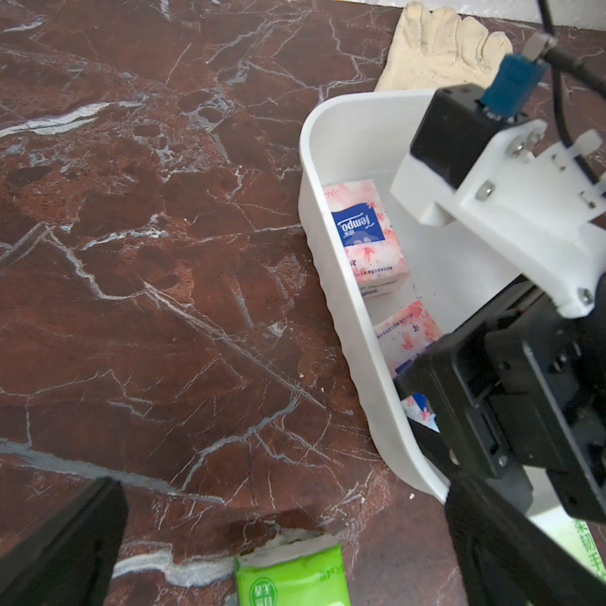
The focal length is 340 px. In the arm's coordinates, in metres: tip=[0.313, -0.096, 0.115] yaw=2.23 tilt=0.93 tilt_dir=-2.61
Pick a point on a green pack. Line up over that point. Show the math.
Green pack: pixel (290, 577)
Going straight down, the gripper lands at: (254, 483)
Offset right in the image ~ 0.015 m
Offset up in the image ~ -0.036 m
Image right, in the arm's axes = (cos(yaw), sin(yaw)) = (cos(2.23), sin(2.23)) = (-0.612, 0.790)
Image up, in the arm's axes = (-sin(yaw), cos(yaw)) = (-0.790, -0.612)
Move = offset right * image right + offset up * image up = 0.015 * (-0.612, 0.790) + (-0.036) * (-0.790, -0.612) = (0.019, 0.034) m
Goal = tip + move = (0.313, -0.096) + (0.019, 0.034) = (0.332, -0.062) m
Length of the move = sqrt(0.019**2 + 0.034**2) = 0.039 m
Already lined up (within 0.02 m)? 0.039 >= 0.02, so no
